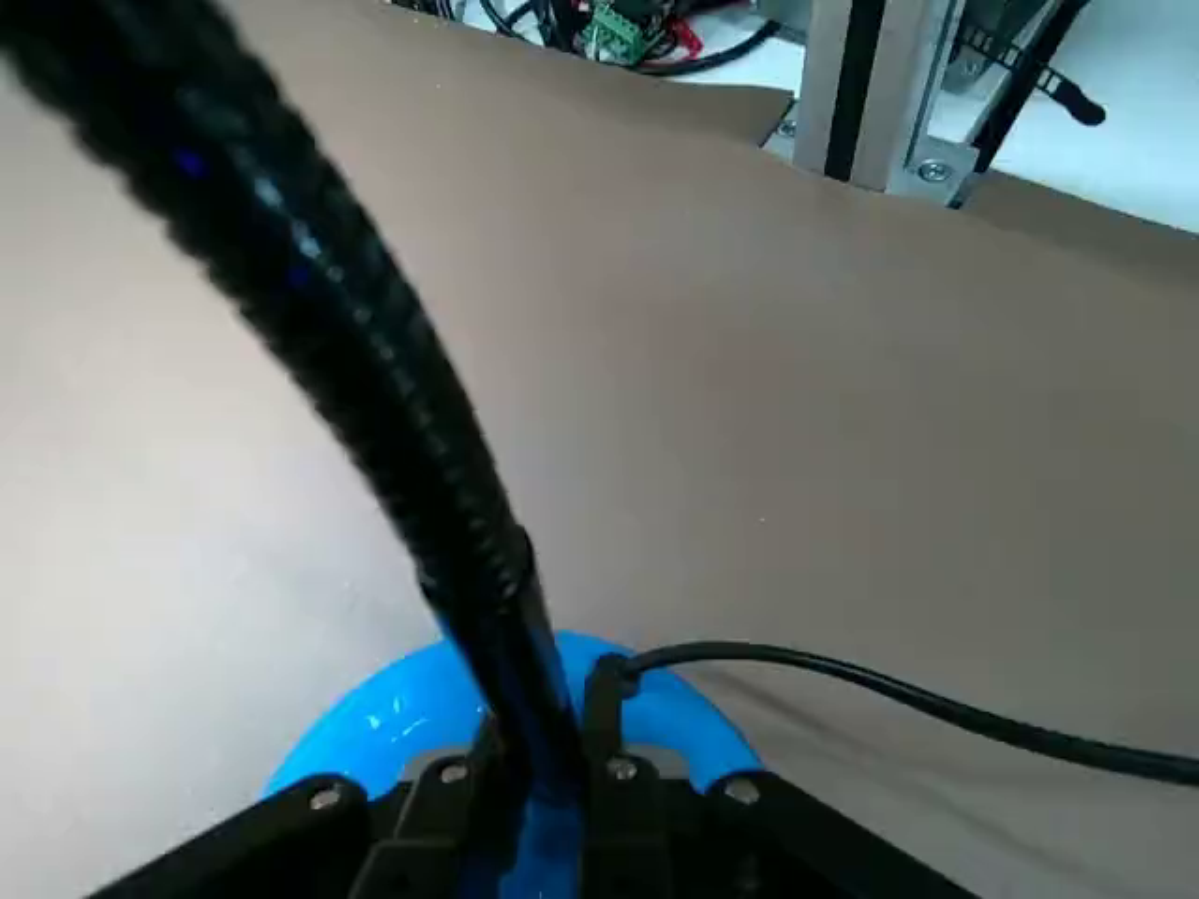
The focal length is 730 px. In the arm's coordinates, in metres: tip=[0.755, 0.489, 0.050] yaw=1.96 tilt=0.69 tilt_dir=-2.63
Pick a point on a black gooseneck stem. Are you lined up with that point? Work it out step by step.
Black gooseneck stem: pixel (403, 394)
Going straight down, the gripper lands at: (562, 706)
Error right in the picture ≈ 0.008 m (as if seen from straight overhead; perspective puts the point's pixel left of the landing spot)
Error up in the picture ≈ -0.005 m (as if seen from straight overhead; perspective puts the point's pixel above the landing spot)
Picture right, in the arm's axes = (cos(yaw), sin(yaw)) = (cos(1.96), sin(1.96)) = (-0.379, 0.925)
Picture up, in the arm's axes = (-sin(yaw), cos(yaw)) = (-0.925, -0.379)
Move = error right × picture right + error up × picture up = 0.008 × (-0.379, 0.925) + (-0.005) × (-0.925, -0.379) = (0.002, 0.009) m
Goal = tip + move = (0.755, 0.489) + (0.002, 0.009) = (0.757, 0.498) m
Distance to move = √(0.002² + 0.009²) = 0.009 m
Lined up (within 0.02 m)? 0.009 < 0.02, so yes
